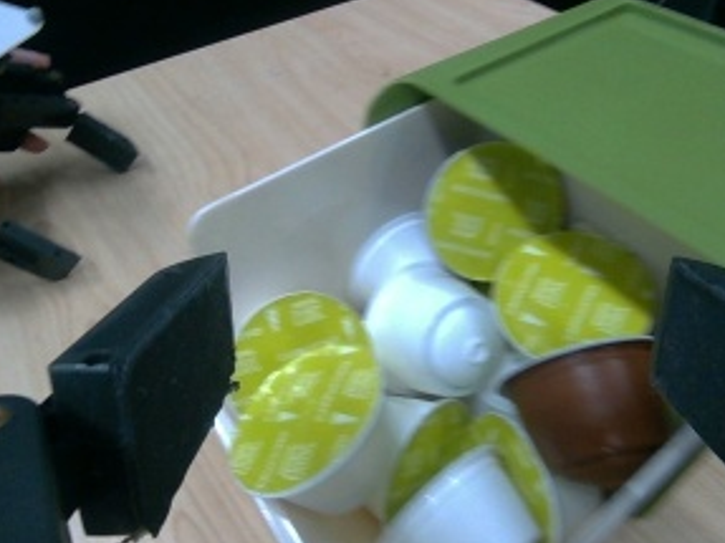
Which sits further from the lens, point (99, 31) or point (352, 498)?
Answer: Point (99, 31)
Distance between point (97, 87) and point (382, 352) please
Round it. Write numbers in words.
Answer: Fifteen inches
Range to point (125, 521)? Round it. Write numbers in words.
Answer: Three inches
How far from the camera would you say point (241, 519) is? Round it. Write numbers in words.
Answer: Nine inches
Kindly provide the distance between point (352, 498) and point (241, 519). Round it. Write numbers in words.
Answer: Three inches
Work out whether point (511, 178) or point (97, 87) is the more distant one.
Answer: Point (97, 87)
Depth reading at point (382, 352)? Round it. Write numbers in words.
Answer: Eight inches
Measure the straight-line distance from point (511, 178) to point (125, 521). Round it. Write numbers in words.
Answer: Seven inches
